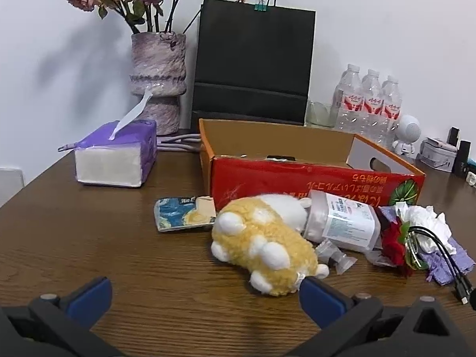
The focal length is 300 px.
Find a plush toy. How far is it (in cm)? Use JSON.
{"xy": [256, 234], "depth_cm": 23.8}
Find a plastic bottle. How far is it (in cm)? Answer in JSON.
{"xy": [348, 92], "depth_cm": 64.9}
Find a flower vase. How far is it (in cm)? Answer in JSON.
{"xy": [157, 53], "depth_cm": 57.0}
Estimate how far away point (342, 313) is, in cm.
9.6
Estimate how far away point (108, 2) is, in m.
0.478
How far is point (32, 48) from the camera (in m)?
0.673
